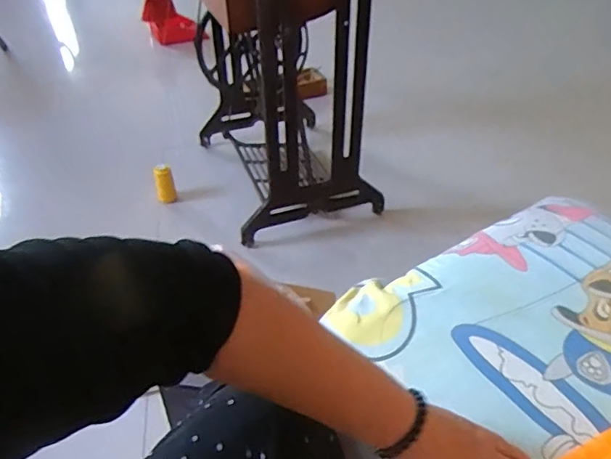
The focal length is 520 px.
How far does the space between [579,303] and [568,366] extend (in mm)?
95

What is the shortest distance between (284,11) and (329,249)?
0.618m

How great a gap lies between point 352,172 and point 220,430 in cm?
92.1

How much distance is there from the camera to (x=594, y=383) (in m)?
0.529

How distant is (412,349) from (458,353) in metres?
0.048

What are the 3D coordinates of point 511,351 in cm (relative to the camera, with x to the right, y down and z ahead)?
(22.2, 13.2, 55.6)

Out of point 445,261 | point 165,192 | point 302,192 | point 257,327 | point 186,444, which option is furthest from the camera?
point 165,192

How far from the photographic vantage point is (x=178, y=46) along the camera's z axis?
2.349 m

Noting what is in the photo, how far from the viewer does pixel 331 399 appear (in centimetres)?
41.3

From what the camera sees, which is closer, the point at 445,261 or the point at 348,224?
the point at 445,261

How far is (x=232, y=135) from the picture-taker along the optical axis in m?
1.715

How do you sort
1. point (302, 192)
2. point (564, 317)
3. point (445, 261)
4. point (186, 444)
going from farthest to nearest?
point (302, 192) > point (445, 261) > point (564, 317) > point (186, 444)

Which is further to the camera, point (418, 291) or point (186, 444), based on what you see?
point (418, 291)

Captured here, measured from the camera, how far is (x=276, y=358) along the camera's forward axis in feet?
1.284

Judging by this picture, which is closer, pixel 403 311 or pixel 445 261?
pixel 403 311

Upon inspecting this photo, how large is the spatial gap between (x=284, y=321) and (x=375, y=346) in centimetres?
21.4

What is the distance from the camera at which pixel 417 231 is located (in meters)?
1.380

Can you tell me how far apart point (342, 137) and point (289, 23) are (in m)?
0.304

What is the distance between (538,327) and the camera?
579 millimetres

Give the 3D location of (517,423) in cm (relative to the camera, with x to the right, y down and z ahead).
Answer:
(20.4, 18.7, 49.9)

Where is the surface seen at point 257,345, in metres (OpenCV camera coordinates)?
(-0.036, 0.086, 0.383)

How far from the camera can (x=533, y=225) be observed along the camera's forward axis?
71.7 centimetres

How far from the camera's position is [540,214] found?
0.741m
